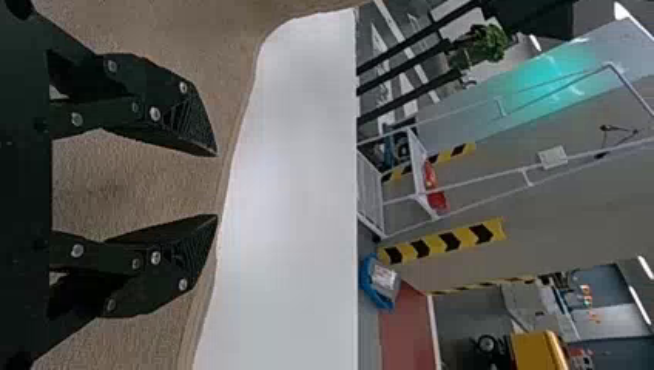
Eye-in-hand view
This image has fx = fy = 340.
distance camera the surface at [424, 71]
Report lengths in m. Answer in JSON.
=> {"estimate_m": 6.19}
Need the farther of the surface at [378, 352] and the surface at [461, 349] from the camera. Answer in JSON.
=> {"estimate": "surface at [461, 349]"}
the depth at the surface at [573, 151] (m)? Answer in JSON.
=> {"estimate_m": 1.86}
distance camera the surface at [48, 122]
Report lengths in m. Answer in JSON.
=> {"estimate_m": 0.10}
How far is the surface at [104, 227] from me, looking through this camera (m)? Answer in JSON.
=> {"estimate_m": 0.20}
What's the depth of the surface at [611, 39] in this frame (m)? Answer in JSON.
=> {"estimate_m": 2.18}
